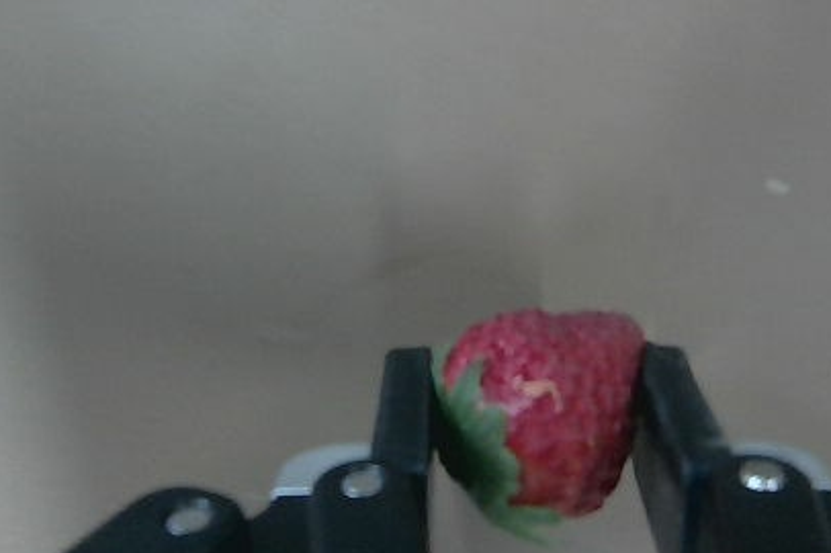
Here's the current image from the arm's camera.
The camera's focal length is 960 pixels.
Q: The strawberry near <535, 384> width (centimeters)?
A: 2.7 cm.
